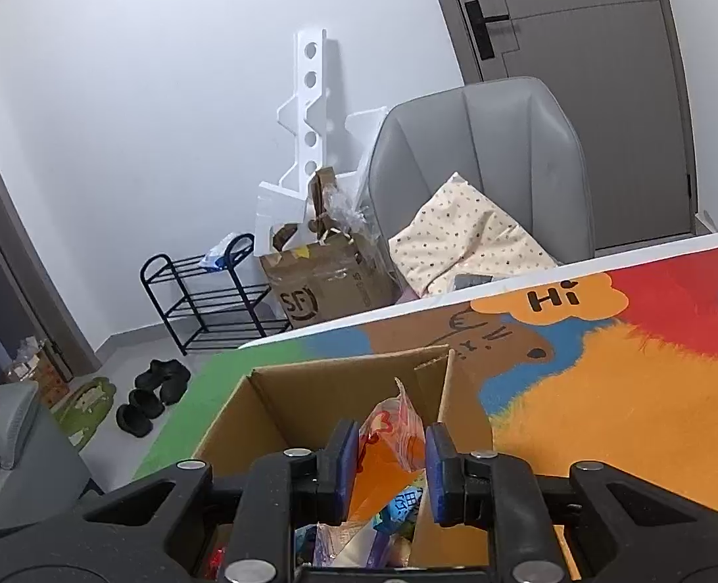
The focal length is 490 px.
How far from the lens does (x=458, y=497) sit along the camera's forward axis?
91 millimetres

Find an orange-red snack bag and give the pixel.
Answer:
(392, 445)

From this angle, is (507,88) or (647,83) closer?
(507,88)

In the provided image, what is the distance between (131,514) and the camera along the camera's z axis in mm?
77

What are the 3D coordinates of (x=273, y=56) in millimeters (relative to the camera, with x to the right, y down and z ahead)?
(-358, -957, 1821)

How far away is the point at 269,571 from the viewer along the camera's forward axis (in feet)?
0.183

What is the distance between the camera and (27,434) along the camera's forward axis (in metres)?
1.298

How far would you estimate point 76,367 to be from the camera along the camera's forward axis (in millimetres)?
2676

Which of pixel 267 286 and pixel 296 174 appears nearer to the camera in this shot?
pixel 296 174

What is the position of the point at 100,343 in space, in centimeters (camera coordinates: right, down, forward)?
(-161.3, 30.3, 274.2)

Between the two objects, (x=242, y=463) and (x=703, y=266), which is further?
(x=703, y=266)

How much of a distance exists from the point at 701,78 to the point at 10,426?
2645 mm

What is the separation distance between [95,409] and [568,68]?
106.30 inches

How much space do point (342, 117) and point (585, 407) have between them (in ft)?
5.723

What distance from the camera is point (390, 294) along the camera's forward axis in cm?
202.9

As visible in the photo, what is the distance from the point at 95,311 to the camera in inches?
107.17

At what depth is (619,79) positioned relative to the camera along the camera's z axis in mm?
1584

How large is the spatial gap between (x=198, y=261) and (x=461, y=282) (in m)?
1.740
